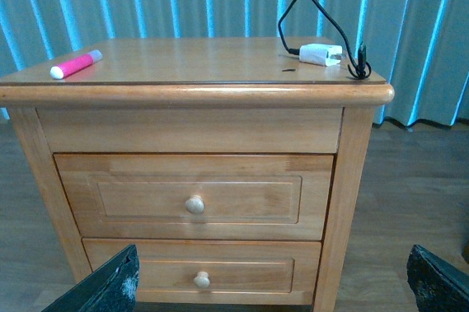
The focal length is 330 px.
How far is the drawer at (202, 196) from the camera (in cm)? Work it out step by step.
Physical span ≈ 37.1 cm
Edges: (66, 195), (327, 198)
Span in the image = √((327 − 66)² + (198 − 195)²) = 261 px
Distance = focal length × physical span / span in the image = 330 × 37.1 / 261 = 46.9 cm
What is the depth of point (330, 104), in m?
0.38
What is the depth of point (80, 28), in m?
1.34
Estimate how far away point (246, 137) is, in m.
0.41
